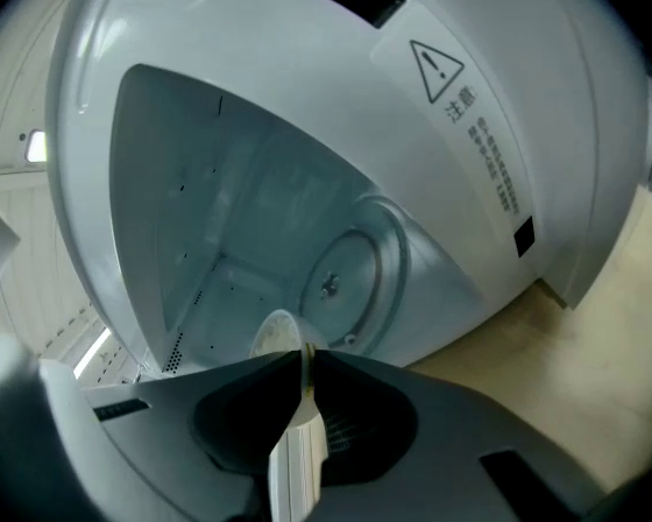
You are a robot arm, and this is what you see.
The turntable at x=342, y=279 lies at roughly 23.8 cm from the camera.
Relative to the camera, the spot at pixel x=463, y=325 sits at a depth of 10.5 cm.
Of the spot at pixel x=276, y=359 and the spot at pixel x=447, y=375, the shallower in depth is the spot at pixel x=276, y=359.
In this image, the depth of the spot at pixel x=240, y=277 is roughly 35.4 cm.
